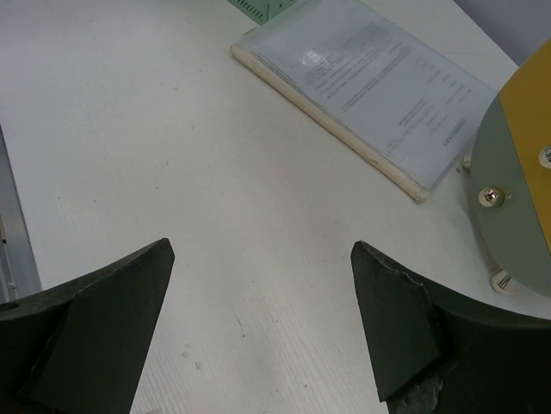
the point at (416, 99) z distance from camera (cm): 46
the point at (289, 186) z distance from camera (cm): 39
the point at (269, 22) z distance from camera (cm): 48
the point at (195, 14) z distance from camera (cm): 49
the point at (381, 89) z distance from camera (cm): 46
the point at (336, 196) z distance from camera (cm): 39
